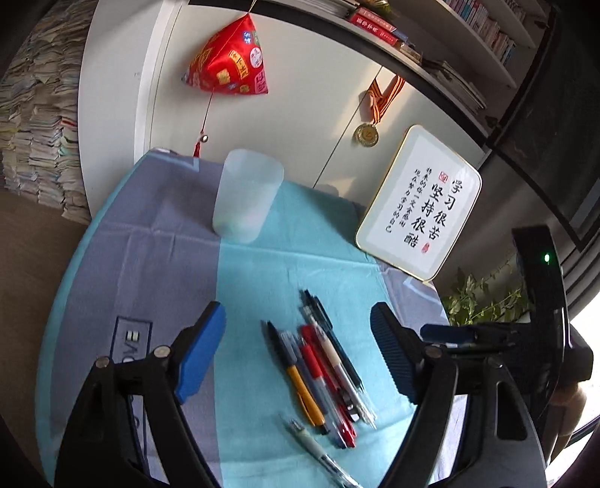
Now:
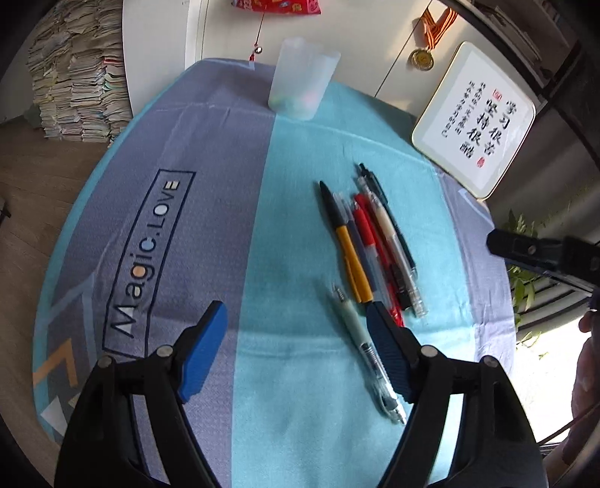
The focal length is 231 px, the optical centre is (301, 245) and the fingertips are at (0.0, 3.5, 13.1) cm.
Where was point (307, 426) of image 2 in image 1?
out of view
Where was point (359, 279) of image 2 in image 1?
[311, 408]
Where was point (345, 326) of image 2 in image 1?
[304, 446]
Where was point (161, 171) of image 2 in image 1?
[119, 318]
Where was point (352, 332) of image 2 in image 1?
[311, 449]
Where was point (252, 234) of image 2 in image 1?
[214, 383]
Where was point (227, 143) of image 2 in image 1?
[176, 282]
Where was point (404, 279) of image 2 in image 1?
[352, 398]
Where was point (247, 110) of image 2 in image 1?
[192, 238]
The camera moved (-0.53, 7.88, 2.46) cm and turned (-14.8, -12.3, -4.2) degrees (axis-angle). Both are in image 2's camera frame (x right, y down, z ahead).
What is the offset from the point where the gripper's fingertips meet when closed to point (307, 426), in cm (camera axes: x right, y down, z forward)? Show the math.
Same point in image 1: out of view, so can't triangulate
Depth ≈ 12.5 cm
Right of the camera ≈ 0.4 cm
Down from the camera ≈ 12.8 cm
From the fingertips = (right, down, depth) - fingertips = (0.4, 12.8, 12.5) - (0.0, 3.5, 13.1) = (0.4, 9.3, -0.6) cm
Would closing now pinch that exact spot? no
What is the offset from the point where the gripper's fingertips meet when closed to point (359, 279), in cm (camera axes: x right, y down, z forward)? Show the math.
Same point in image 1: (311, 408)
Lens distortion: too large to triangulate
Depth ≈ 17.9 cm
Right of the camera = (x - centre x) * depth / focal length = (359 - 301) * 17.9 / 231 = 4.5 cm
Down from the camera = (y - centre y) * depth / focal length = (279 - 245) * 17.9 / 231 = 2.6 cm
From the fingertips = (right, down, depth) - fingertips = (4.5, 2.6, 17.9) - (0.0, 3.5, 13.1) = (4.5, -0.9, 4.8) cm
Would closing now pinch that exact spot? no
